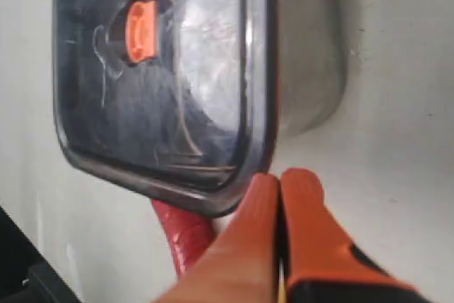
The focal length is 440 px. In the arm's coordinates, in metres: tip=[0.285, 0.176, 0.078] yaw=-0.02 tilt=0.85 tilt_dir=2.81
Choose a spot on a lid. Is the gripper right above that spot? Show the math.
Lid: pixel (165, 34)
Going straight down, the gripper lands at: (441, 153)
Gap right in the image ≈ -0.084 m
Gap up in the image ≈ 0.046 m
Image right, in the arm's axes = (cos(yaw), sin(yaw)) = (cos(-0.02), sin(-0.02)) = (1.000, -0.020)
Image up, in the arm's axes = (-sin(yaw), cos(yaw)) = (0.020, 1.000)
Move = gap right × image right + gap up × image up = -0.084 × (1.000, -0.020) + 0.046 × (0.020, 1.000) = (-0.083, 0.048) m
Goal = tip + move = (0.285, 0.176) + (-0.083, 0.048) = (0.202, 0.224) m
Distance to move = √((-0.083)² + 0.048²) = 0.096 m
Lined up (within 0.02 m)? 0.096 ≥ 0.02, so no
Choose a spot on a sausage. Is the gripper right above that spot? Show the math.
Sausage: pixel (182, 235)
Going straight down, the gripper lands at: (441, 153)
Gap right in the image ≈ -0.159 m
Gap up in the image ≈ -0.086 m
Image right, in the arm's axes = (cos(yaw), sin(yaw)) = (cos(-0.02), sin(-0.02)) = (1.000, -0.020)
Image up, in the arm's axes = (-sin(yaw), cos(yaw)) = (0.020, 1.000)
Move = gap right × image right + gap up × image up = -0.159 × (1.000, -0.020) + (-0.086) × (0.020, 1.000) = (-0.161, -0.083) m
Goal = tip + move = (0.285, 0.176) + (-0.161, -0.083) = (0.124, 0.093) m
Distance to move = √((-0.161)² + (-0.083)²) = 0.181 m
Lined up (within 0.02 m)? 0.181 ≥ 0.02, so no
